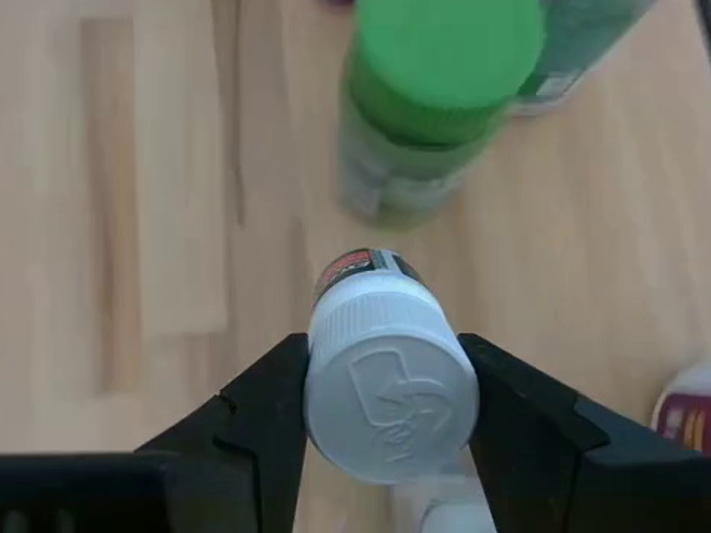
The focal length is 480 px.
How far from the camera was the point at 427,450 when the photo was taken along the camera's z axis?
0.291ft

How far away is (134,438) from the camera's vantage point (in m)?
0.221

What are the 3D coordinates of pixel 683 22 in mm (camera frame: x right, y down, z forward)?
(153, -114, 227)

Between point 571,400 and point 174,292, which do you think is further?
point 174,292

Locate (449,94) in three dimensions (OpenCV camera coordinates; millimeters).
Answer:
(21, -38, 107)

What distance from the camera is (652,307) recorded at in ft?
0.661

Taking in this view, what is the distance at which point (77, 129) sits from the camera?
0.803 ft

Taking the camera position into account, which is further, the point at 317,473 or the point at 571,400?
the point at 317,473

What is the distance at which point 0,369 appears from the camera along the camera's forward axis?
0.221m

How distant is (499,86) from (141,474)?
4.06 inches

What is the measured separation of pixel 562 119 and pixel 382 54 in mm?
137

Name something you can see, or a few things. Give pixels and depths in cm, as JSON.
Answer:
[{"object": "green bottle", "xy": [443, 102], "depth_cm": 10.7}]

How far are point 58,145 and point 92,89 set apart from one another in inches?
1.38

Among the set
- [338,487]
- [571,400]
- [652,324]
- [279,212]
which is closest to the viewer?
[571,400]

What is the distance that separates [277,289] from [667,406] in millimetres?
173

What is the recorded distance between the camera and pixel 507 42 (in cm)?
10.9

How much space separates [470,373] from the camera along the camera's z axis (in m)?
0.087

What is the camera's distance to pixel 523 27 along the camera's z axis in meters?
0.110
